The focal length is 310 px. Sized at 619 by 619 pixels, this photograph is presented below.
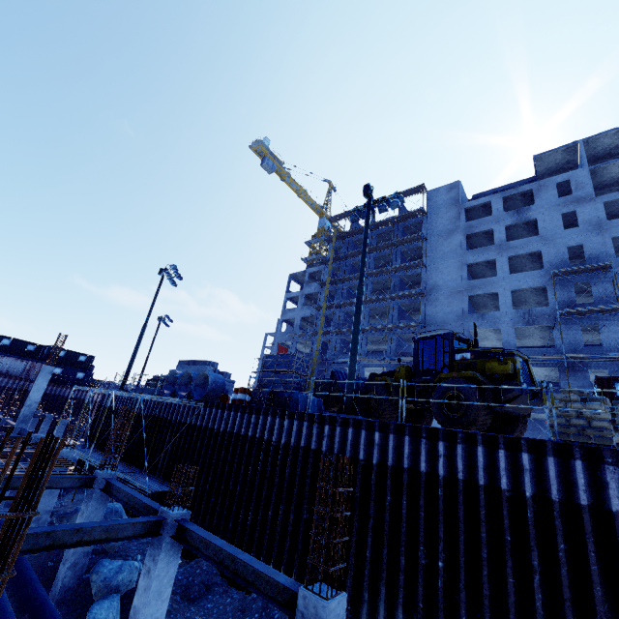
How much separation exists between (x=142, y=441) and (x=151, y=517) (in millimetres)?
12590

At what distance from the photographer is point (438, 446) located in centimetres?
888

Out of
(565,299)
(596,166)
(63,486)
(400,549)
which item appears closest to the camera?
(400,549)

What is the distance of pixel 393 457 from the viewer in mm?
9539

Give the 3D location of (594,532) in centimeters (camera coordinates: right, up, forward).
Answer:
(601, -470, 653)

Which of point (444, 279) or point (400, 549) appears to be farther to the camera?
point (444, 279)

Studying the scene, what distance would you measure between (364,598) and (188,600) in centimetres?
641

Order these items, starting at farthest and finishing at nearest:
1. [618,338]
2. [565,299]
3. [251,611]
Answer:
[565,299] > [618,338] > [251,611]

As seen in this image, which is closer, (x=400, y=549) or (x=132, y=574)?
(x=400, y=549)

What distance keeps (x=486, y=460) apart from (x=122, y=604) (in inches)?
482

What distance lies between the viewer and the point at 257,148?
59.1 meters

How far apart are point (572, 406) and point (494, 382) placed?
2447mm

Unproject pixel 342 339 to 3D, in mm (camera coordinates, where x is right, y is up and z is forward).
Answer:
(4690, -4282, 43500)

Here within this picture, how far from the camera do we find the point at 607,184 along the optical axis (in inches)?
1291

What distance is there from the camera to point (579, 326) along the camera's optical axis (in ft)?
88.7

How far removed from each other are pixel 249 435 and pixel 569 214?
38.3m

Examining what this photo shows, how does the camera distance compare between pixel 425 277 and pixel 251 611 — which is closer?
pixel 251 611

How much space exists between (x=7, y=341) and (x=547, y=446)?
60348 mm

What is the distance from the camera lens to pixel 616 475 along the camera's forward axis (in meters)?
6.65

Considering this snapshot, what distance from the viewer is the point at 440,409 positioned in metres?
11.4

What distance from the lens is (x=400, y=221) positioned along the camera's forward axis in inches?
1708

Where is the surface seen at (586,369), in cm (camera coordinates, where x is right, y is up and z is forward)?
(2298, -501, 2567)

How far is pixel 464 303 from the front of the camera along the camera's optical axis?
33.9 m
